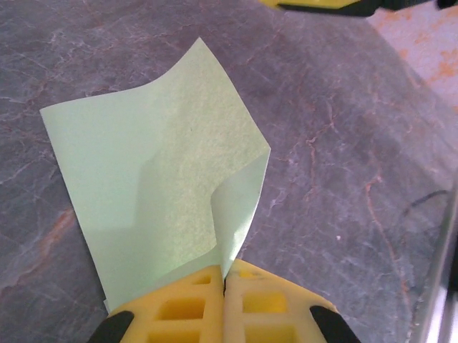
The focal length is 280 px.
Left of the end effector or right of it, where's the paper at (162, 158)? Answer in JSON.
Answer: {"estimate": "left"}
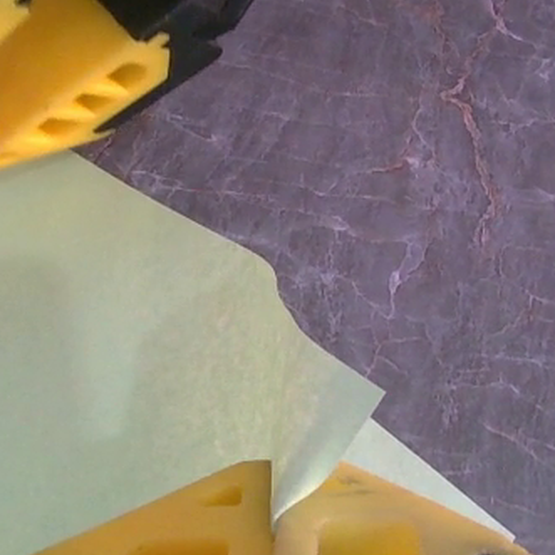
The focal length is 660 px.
Left of the end effector or right of it, where's the paper at (0, 359)? Answer in JSON.
Answer: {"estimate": "left"}
